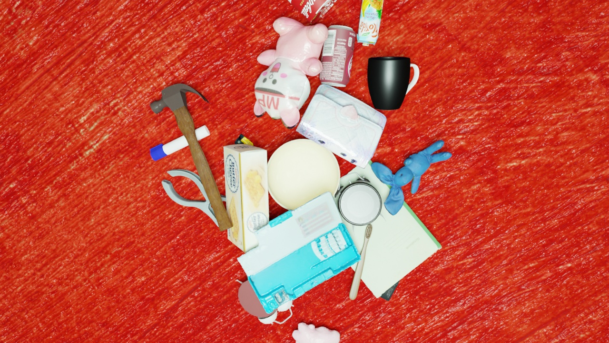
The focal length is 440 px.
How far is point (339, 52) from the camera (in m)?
0.86
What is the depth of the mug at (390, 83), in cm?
89.3
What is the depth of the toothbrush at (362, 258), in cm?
93.6
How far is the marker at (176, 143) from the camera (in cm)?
94.7
